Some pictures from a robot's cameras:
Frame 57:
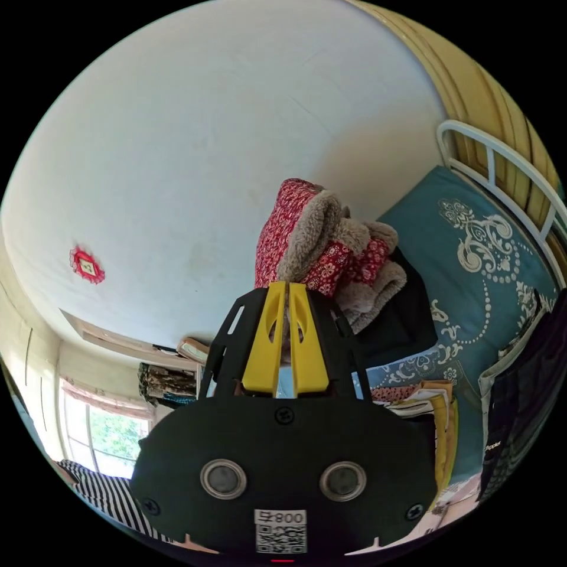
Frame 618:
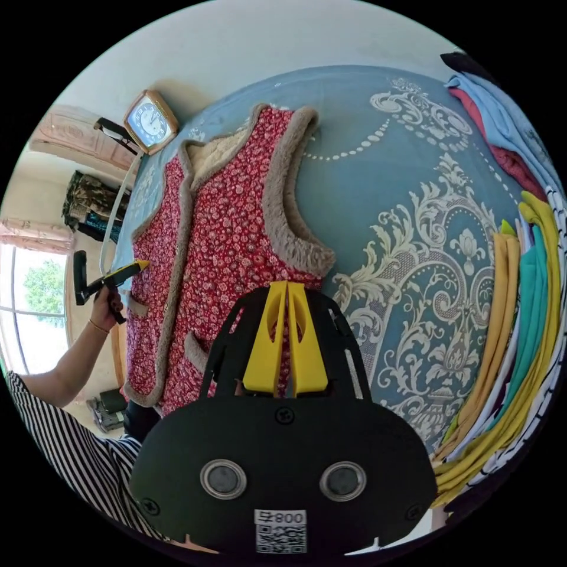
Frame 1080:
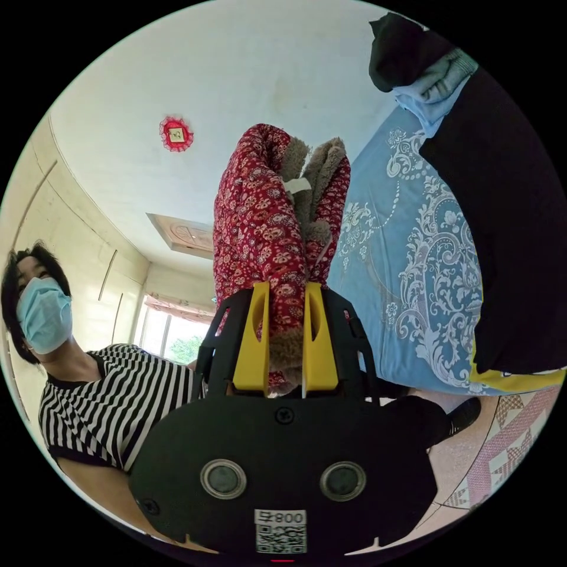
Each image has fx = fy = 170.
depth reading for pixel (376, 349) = 13.5 in
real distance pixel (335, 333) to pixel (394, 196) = 19.5 in
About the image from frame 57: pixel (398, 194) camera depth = 17.5 in
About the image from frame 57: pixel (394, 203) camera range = 18.6 in
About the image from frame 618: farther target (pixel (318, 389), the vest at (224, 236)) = the vest at (224, 236)
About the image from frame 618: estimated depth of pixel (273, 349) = 2.9 in
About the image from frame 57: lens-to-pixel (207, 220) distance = 17.5 in
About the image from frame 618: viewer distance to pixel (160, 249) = 11.4 in
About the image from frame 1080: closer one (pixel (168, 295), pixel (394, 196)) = pixel (394, 196)
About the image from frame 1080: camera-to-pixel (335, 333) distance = 3.1 in
